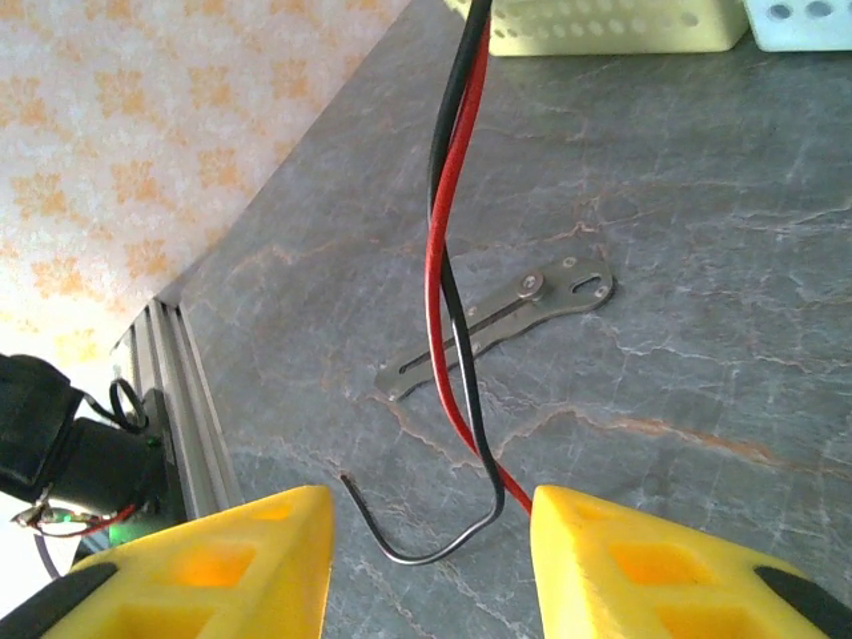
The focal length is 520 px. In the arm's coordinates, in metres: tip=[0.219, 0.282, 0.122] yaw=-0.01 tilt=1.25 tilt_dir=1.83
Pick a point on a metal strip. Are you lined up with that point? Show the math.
Metal strip: pixel (499, 326)
Spot straight below the gripper: (650, 608)
Offset right in the picture ≈ -0.037 m
Offset up in the picture ≈ 0.124 m
Picture right, in the arm's axes = (cos(yaw), sin(yaw)) = (cos(-0.01), sin(-0.01)) = (1.000, -0.010)
Picture up, in the arm's axes = (-sin(yaw), cos(yaw)) = (0.010, 1.000)
Move = offset right · picture right + offset up · picture up = -0.037 · (1.000, -0.010) + 0.124 · (0.010, 1.000) = (-0.036, 0.124) m
Target = tip + move = (0.219, 0.282) + (-0.036, 0.124) = (0.183, 0.406) m
Length of the move = √((-0.036)² + 0.124²) = 0.129 m
Lined up (within 0.02 m)? 0.129 ≥ 0.02, so no
